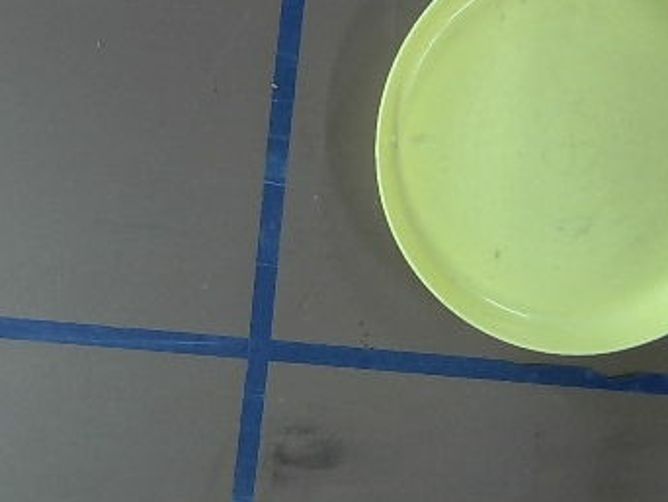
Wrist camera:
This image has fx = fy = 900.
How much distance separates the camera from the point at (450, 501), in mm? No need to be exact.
436
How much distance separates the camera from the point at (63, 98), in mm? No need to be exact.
384
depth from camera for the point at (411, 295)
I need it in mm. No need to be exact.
417
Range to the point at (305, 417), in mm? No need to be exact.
421
